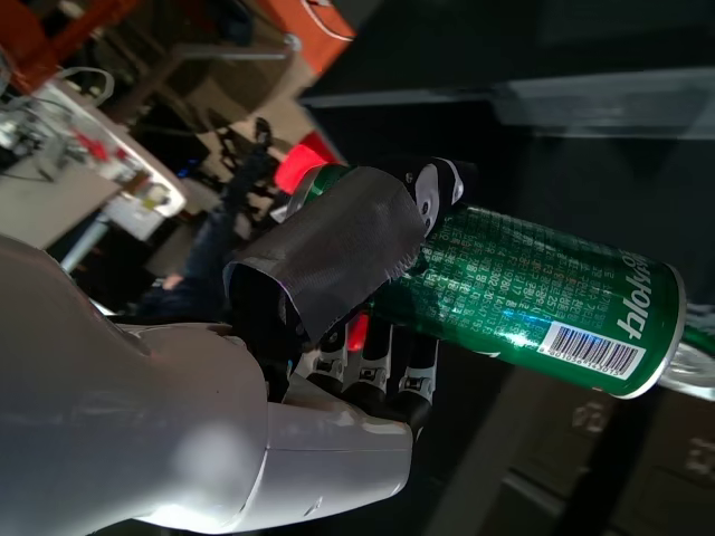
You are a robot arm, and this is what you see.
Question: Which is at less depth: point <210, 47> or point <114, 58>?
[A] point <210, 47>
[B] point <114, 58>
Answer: [A]

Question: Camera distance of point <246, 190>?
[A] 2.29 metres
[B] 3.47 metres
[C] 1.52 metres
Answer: [A]

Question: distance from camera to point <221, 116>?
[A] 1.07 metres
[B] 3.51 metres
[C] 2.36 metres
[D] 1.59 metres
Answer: [C]

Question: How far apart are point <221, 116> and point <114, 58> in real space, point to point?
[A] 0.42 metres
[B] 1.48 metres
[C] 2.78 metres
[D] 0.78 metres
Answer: [D]

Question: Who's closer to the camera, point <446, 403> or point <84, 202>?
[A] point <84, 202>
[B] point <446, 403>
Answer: [A]

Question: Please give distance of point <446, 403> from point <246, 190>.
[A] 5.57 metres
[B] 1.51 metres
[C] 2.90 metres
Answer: [B]

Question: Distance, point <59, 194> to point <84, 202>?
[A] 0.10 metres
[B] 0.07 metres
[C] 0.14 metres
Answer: [A]

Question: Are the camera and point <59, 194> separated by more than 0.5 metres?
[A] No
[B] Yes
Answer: [B]

